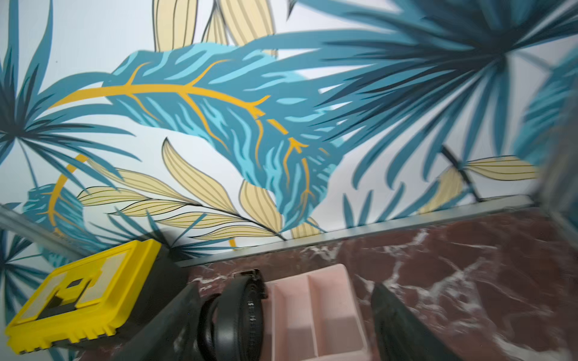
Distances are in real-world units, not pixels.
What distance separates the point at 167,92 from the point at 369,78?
12.31 inches

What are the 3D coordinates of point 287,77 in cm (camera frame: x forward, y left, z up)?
(30.1, -0.6, 13.8)

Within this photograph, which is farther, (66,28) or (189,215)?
(189,215)

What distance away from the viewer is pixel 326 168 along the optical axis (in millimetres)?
398

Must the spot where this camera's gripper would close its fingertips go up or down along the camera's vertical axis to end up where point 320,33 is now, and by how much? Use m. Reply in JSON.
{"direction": "up", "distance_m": 0.227}

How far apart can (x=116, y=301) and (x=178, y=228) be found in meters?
0.189

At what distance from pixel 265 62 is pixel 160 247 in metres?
0.479

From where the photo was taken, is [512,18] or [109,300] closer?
[512,18]

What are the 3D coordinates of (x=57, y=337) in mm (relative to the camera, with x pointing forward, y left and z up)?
(426, 476, -315)

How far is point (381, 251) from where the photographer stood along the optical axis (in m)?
0.418

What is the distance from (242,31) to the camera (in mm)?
270

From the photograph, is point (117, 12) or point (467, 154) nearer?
point (117, 12)

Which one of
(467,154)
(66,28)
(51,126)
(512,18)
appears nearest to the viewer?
(512,18)

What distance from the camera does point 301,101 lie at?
320 millimetres

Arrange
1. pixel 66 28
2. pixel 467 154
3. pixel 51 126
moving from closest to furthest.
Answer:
pixel 66 28 → pixel 467 154 → pixel 51 126

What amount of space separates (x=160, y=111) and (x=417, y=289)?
529mm

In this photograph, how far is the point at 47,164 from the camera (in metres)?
0.443

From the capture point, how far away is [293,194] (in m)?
0.447

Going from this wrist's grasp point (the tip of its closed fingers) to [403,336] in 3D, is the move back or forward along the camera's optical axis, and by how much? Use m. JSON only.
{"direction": "back", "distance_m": 0.024}

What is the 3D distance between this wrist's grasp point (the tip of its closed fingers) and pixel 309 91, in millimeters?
279

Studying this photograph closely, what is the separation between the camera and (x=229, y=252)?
0.604m

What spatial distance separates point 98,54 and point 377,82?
1.356 feet

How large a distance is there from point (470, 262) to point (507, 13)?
33.8 centimetres

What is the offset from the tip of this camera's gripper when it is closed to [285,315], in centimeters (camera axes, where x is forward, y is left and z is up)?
(30.2, -0.2, -20.2)

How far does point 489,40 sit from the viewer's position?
0.256 m

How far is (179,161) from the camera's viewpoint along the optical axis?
1.351 ft

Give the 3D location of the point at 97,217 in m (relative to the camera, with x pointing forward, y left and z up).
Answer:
(0.551, 0.506, -0.101)
